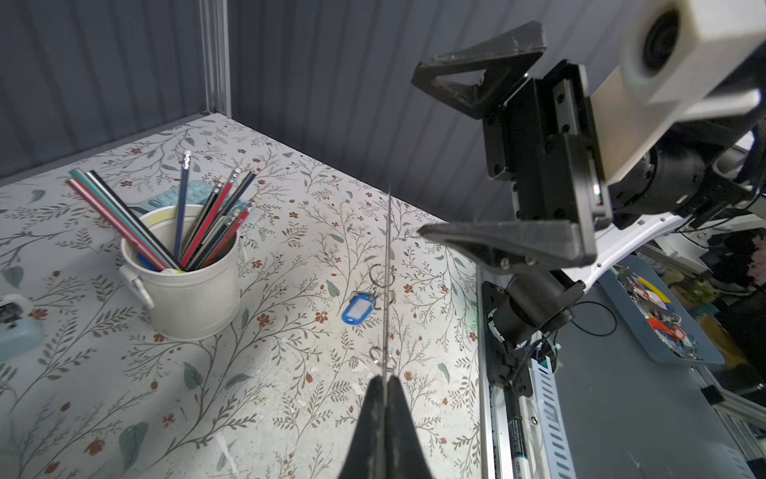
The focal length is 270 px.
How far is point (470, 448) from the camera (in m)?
0.33
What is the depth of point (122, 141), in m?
0.50
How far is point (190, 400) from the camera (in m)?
0.27
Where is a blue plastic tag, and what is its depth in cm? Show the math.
Position in the image: (357, 311)
Endpoints: (350, 324), (368, 293)
Apparent size = √((368 − 350)² + (324 − 293)²) = 36 px
Real size ≈ 5.6 cm
Distance = focal length × real size ÷ apparent size = 270 × 5.6 ÷ 36 = 42.0 cm
